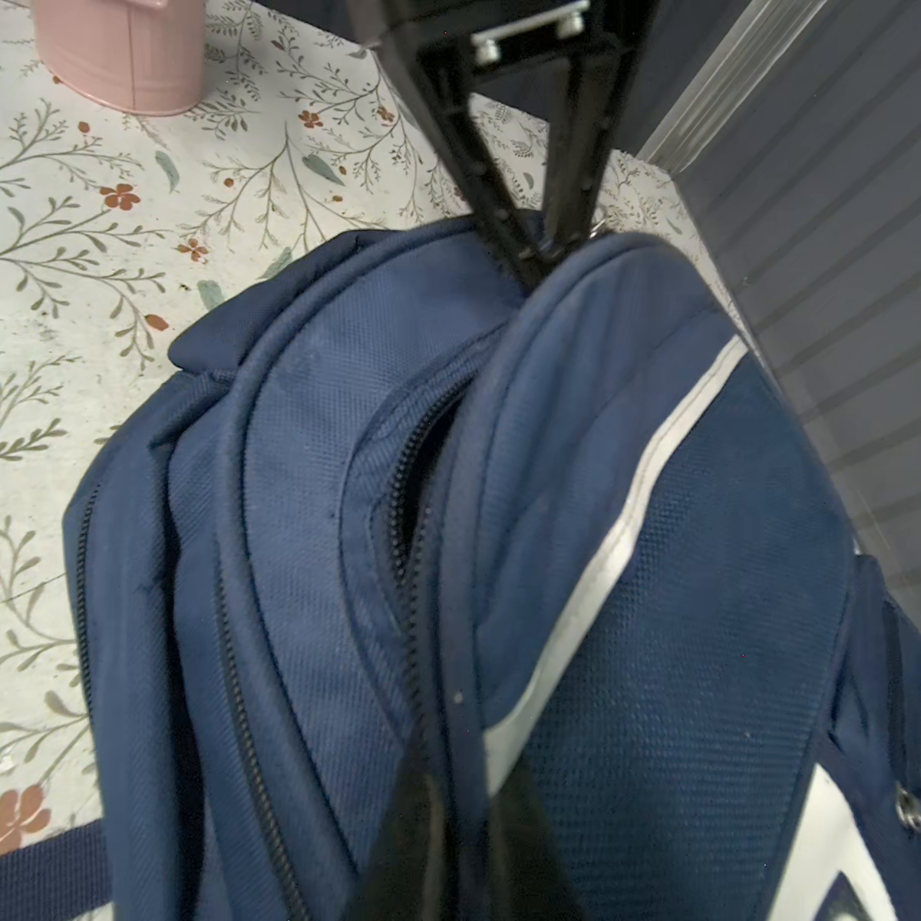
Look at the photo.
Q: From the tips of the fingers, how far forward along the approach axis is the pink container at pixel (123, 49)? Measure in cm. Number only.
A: 29.7
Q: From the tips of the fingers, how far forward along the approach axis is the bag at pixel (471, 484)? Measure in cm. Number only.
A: 2.2
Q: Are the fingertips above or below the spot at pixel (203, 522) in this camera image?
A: below
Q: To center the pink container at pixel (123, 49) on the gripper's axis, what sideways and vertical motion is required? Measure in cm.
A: 19.2 to the left, 14.5 up
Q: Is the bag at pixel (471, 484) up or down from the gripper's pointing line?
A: up
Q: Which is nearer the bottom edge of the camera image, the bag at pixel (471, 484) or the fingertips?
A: the fingertips
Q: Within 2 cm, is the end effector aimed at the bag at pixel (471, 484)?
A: no
